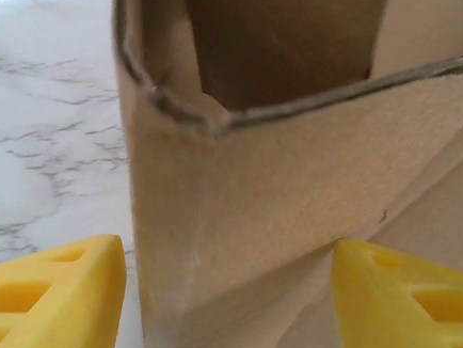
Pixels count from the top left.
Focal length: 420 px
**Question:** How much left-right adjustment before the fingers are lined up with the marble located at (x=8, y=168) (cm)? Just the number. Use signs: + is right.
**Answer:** -10.6

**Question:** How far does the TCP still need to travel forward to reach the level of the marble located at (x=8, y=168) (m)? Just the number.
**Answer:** 0.093

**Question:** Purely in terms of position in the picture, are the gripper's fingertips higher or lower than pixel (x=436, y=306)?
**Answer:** higher

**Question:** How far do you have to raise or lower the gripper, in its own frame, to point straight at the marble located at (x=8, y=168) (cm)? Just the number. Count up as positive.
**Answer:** -4.1

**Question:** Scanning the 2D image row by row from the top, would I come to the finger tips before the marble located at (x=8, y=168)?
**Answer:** no

